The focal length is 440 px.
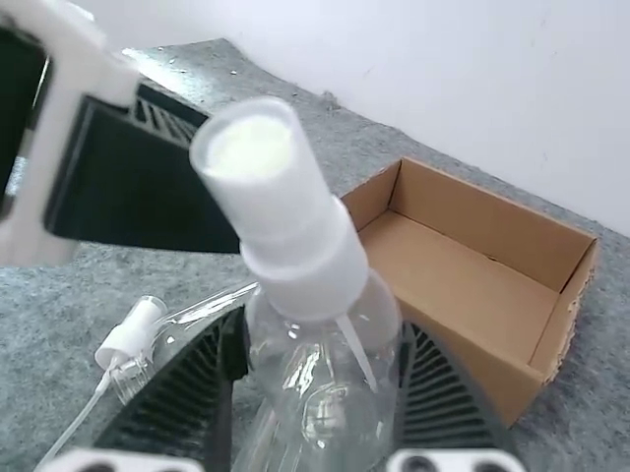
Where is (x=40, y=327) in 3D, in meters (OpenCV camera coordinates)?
(-0.179, 0.058, 0.282)

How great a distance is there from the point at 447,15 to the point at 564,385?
40.0cm

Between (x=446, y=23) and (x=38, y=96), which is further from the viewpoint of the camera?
(x=446, y=23)

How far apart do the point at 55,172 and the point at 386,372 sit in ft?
0.289

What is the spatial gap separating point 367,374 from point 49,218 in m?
0.080

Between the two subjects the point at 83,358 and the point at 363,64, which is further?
the point at 363,64

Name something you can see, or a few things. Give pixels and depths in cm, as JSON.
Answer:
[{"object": "held bottle", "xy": [316, 388], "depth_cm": 11.5}]

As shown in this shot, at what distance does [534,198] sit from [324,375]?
1.595ft

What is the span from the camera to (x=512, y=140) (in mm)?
520

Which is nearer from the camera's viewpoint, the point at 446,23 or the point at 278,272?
the point at 278,272

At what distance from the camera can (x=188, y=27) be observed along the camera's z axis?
31.90 inches

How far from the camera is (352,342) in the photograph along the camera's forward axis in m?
0.108

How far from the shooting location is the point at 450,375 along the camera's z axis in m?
0.097

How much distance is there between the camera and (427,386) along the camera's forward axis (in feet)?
0.309

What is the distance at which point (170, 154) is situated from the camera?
0.099m

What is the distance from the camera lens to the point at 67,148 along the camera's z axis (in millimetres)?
89

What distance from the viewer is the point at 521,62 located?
1.563ft

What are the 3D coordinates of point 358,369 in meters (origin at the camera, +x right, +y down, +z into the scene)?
(0.009, 0.033, 0.112)
